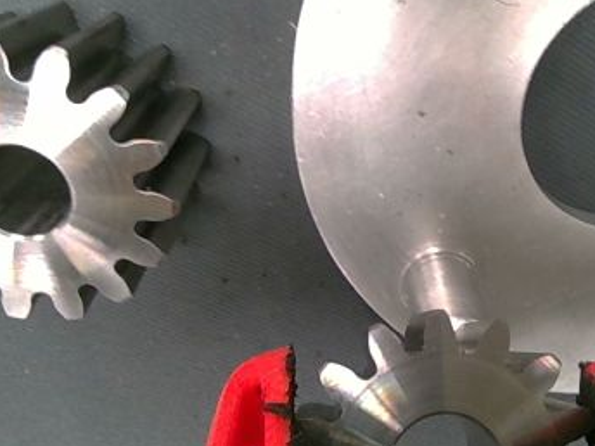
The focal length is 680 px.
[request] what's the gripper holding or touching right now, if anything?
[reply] A silver metal gear.
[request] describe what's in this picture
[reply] Red gripper fingers are around a metal gear beside a round silver plate with a short peg and a large hole, with another metal gear at left on a dark grey surface.
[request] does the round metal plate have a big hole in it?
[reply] Yes, it does.
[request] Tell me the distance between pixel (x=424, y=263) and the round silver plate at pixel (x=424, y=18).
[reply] 4.7 cm
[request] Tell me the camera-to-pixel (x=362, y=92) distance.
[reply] 11.8 cm
